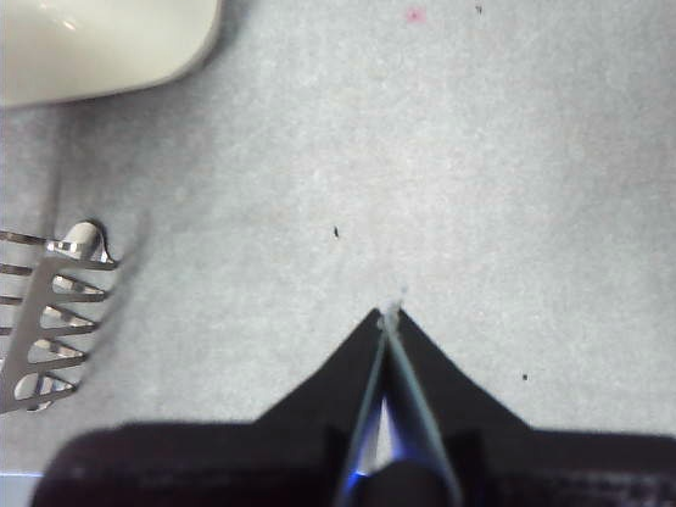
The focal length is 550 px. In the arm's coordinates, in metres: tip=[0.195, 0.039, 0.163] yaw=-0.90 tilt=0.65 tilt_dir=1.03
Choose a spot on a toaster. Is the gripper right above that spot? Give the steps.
Toaster: pixel (95, 9)
Spot straight below the gripper: (469, 330)
Offset right in the picture ~ -0.159 m
Offset up in the picture ~ 0.141 m
Picture right, in the arm's axes = (cos(yaw), sin(yaw)) = (cos(-0.90), sin(-0.90)) = (0.622, -0.783)
Picture up, in the arm's axes = (-sin(yaw), cos(yaw)) = (0.783, 0.622)
Move = offset right * picture right + offset up * picture up = -0.159 * (0.622, -0.783) + 0.141 * (0.783, 0.622) = (0.012, 0.212) m
Goal = tip + move = (0.195, 0.039) + (0.012, 0.212) = (0.207, 0.251) m
Length of the move = sqrt(0.012**2 + 0.212**2) = 0.212 m
Lined up (within 0.02 m)? 0.212 >= 0.02, so no
